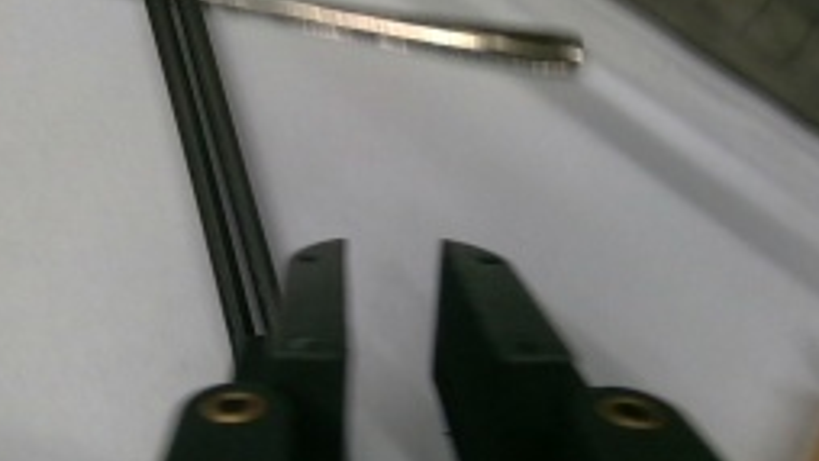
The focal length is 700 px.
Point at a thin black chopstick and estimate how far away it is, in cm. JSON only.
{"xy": [220, 178], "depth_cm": 14.5}
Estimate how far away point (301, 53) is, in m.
0.156
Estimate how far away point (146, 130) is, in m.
0.150
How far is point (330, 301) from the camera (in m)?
0.084
